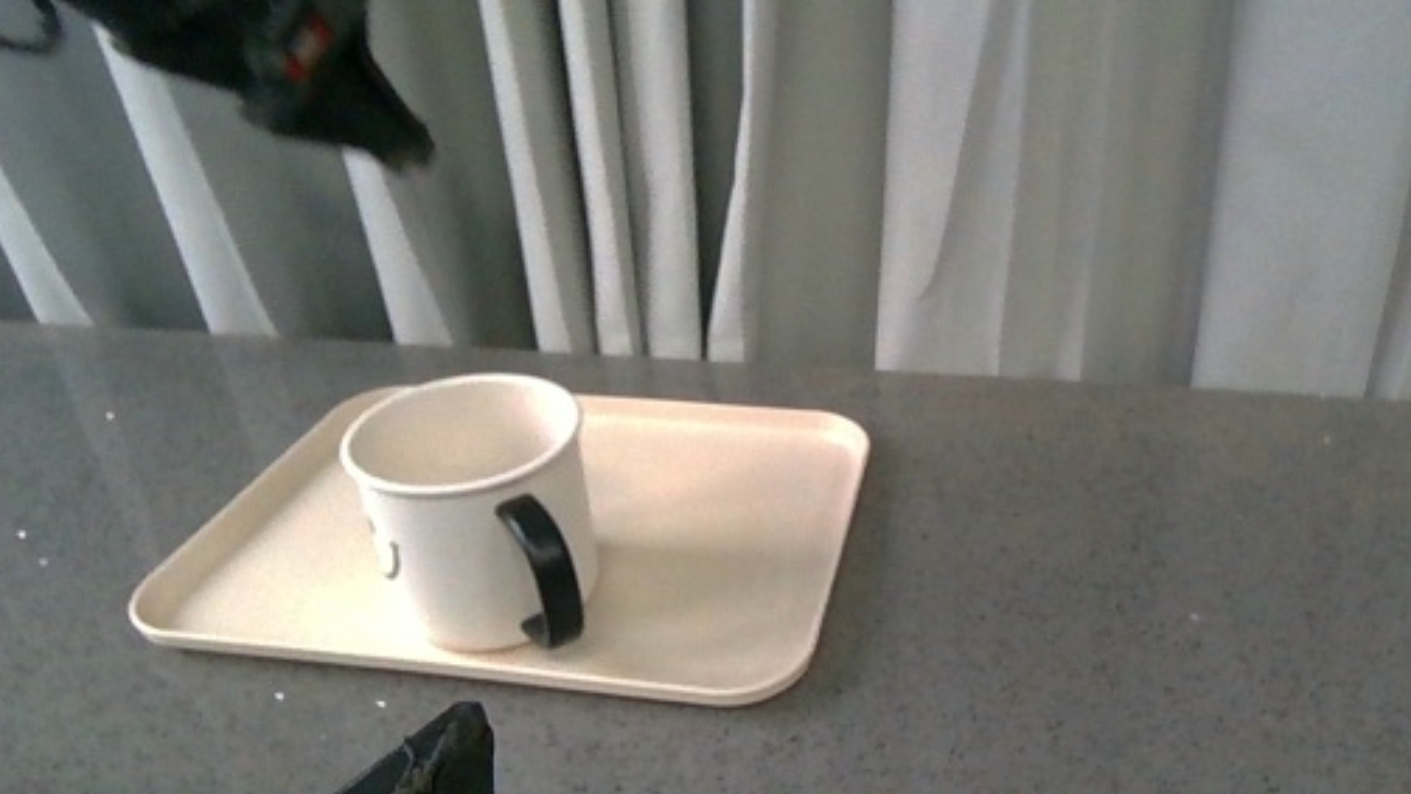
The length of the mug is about 12.2 centimeters.
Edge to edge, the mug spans 8.4 centimeters.
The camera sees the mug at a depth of 42.5 centimeters.
